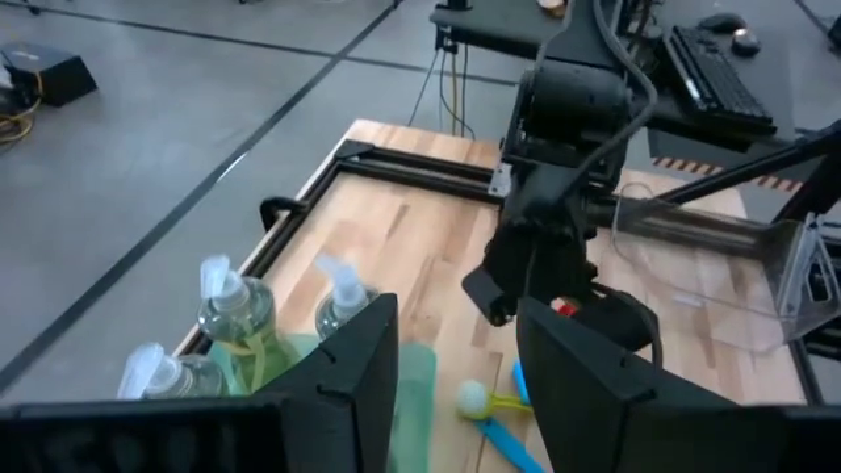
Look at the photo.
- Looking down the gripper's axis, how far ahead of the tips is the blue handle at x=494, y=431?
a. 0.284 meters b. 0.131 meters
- a
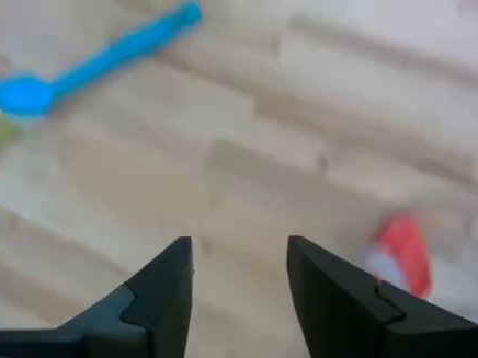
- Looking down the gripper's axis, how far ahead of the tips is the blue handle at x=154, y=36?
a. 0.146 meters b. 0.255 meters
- b
